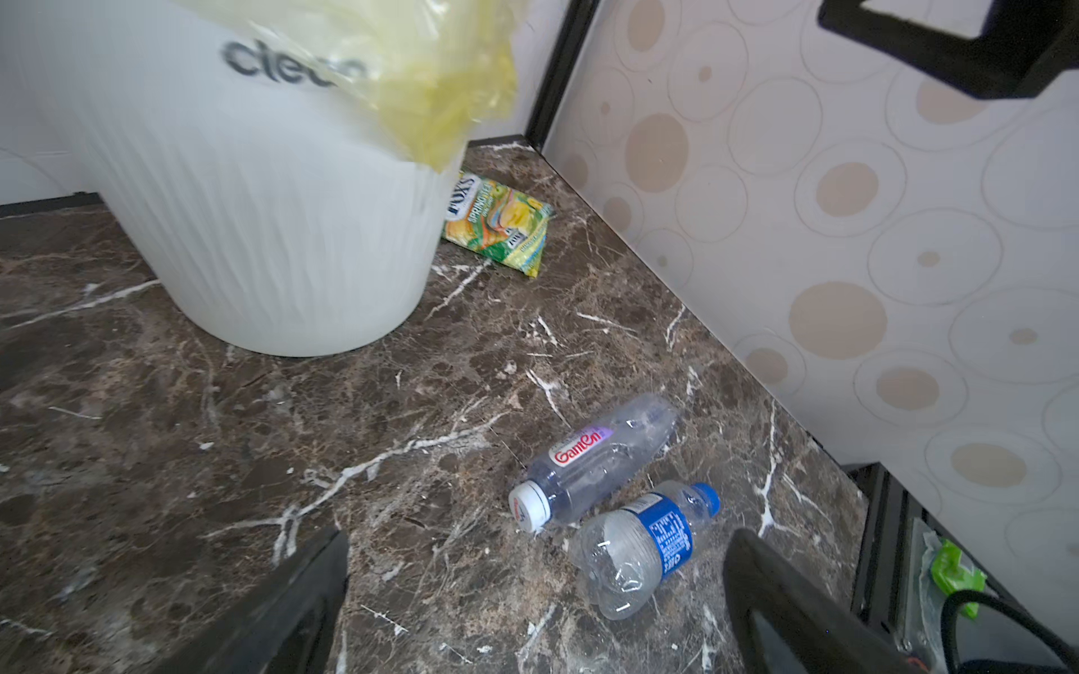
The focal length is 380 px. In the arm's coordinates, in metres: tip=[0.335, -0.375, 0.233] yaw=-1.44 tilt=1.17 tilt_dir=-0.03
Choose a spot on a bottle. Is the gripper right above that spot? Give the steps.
Bottle: at (593, 461)
Where the gripper would land: (416, 621)
Gap right in the image ≈ 0.116 m
Gap up in the image ≈ 0.098 m
Image right, in the arm's axes = (cos(yaw), sin(yaw)) = (cos(-1.44), sin(-1.44)) = (0.130, -0.991)
Image up, in the arm's axes = (-sin(yaw), cos(yaw)) = (0.991, 0.130)
Move = gap right · image right + gap up · image up = 0.116 · (0.130, -0.991) + 0.098 · (0.991, 0.130) = (0.112, -0.102) m
New position = tip + move = (0.335, -0.375) + (0.112, -0.102) = (0.447, -0.477) m
Distance to move = √(0.112² + (-0.102)²) = 0.151 m
Lined up (within 0.02 m)? 0.151 ≥ 0.02, so no
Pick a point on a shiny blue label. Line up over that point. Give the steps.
Shiny blue label: at (665, 523)
Where the gripper would land: (416, 621)
Gap right in the image ≈ 0.172 m
Gap up in the image ≈ 0.058 m
Image right, in the arm's axes = (cos(yaw), sin(yaw)) = (cos(-1.44), sin(-1.44)) = (0.130, -0.991)
Image up, in the arm's axes = (-sin(yaw), cos(yaw)) = (0.991, 0.130)
Move = gap right · image right + gap up · image up = 0.172 · (0.130, -0.991) + 0.058 · (0.991, 0.130) = (0.080, -0.163) m
New position = tip + move = (0.335, -0.375) + (0.080, -0.163) = (0.415, -0.538) m
Distance to move = √(0.080² + (-0.163)²) = 0.182 m
Lined up to begin with (within 0.02 m)? 0.182 ≥ 0.02, so no
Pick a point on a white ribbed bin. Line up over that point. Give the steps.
White ribbed bin: at (282, 226)
Where the gripper would land: (416, 621)
Gap right in the image ≈ -0.119 m
Gap up in the image ≈ 0.154 m
Image right, in the arm's axes = (cos(yaw), sin(yaw)) = (cos(-1.44), sin(-1.44)) = (0.130, -0.991)
Image up, in the arm's axes = (-sin(yaw), cos(yaw)) = (0.991, 0.130)
Move = gap right · image right + gap up · image up = -0.119 · (0.130, -0.991) + 0.154 · (0.991, 0.130) = (0.137, 0.138) m
New position = tip + move = (0.335, -0.375) + (0.137, 0.138) = (0.472, -0.237) m
Distance to move = √(0.137² + 0.138²) = 0.194 m
Lined up to begin with (within 0.02 m)? 0.194 ≥ 0.02, so no
